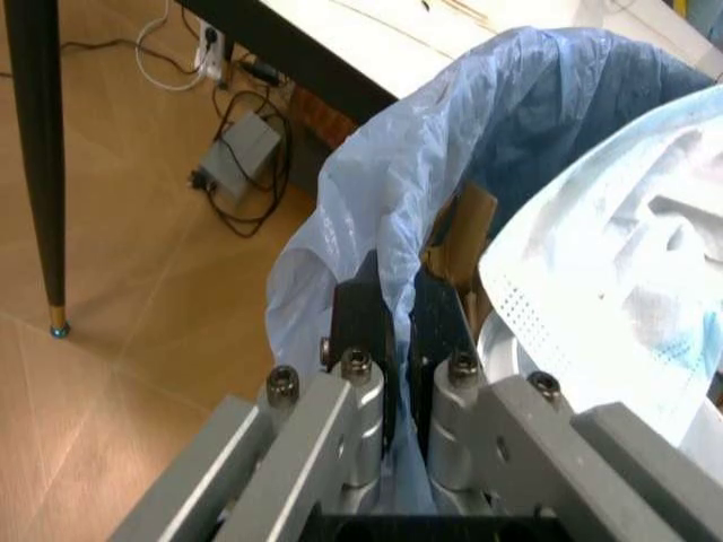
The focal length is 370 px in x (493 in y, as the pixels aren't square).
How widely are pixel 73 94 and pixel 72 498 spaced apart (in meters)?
0.785

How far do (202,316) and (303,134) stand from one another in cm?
51.0

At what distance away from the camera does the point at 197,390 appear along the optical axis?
2.738ft

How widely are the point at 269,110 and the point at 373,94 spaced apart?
1070mm

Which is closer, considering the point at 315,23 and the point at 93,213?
the point at 315,23

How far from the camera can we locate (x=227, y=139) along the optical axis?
1.078m

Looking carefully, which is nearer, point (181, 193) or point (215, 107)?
point (181, 193)

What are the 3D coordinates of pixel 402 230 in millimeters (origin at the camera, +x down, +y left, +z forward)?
(-11, -14, 121)

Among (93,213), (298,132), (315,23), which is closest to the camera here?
(315,23)

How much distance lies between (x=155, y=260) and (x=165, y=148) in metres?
0.278

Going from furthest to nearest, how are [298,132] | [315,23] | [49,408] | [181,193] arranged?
[298,132] → [181,193] → [49,408] → [315,23]

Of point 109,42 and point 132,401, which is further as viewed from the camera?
point 109,42

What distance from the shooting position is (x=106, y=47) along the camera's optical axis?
1086 millimetres

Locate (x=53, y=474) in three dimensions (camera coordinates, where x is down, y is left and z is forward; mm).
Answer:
(281, 570, 681)

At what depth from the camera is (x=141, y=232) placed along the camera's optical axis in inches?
36.17

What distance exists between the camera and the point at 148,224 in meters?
0.934

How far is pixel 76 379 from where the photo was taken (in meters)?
0.748

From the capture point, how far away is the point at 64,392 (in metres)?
0.734

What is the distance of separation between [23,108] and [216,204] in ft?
1.910

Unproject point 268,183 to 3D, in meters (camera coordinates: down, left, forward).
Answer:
(-0.208, 0.280, 1.131)

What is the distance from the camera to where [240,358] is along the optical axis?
0.899 m

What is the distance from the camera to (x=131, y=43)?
112.9cm

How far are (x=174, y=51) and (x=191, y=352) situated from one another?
2.565 feet
